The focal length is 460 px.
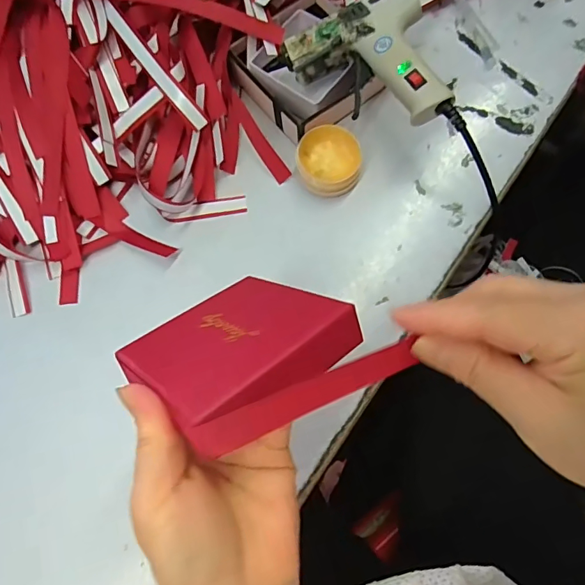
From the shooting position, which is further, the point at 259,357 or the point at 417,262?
the point at 417,262

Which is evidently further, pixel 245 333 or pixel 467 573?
pixel 467 573

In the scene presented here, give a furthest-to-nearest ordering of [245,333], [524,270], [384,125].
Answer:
[524,270] > [384,125] > [245,333]

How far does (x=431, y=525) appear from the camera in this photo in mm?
453

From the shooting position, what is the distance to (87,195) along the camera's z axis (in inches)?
15.13

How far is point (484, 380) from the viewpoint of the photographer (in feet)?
0.589

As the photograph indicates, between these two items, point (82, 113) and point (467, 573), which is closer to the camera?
point (467, 573)

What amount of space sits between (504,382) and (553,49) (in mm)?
384

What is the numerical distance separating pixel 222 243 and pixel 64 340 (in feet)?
0.500

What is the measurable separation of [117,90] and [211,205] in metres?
0.126

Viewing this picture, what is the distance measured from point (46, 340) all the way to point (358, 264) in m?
0.264

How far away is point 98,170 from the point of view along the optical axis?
38.4cm

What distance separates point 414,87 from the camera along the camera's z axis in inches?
13.48

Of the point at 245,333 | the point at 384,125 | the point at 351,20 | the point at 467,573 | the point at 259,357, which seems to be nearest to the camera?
the point at 259,357

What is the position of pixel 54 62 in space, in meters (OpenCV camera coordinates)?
(-0.195, -0.189, 0.374)

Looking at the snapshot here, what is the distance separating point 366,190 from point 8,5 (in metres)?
0.349

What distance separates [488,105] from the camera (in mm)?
404

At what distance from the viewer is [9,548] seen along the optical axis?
35.8cm

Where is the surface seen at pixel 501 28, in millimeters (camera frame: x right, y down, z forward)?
(194, -245, 423)

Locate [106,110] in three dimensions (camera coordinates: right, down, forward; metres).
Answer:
(-0.153, -0.150, 0.377)

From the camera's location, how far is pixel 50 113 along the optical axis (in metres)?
0.375

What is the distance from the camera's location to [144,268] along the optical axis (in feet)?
1.242
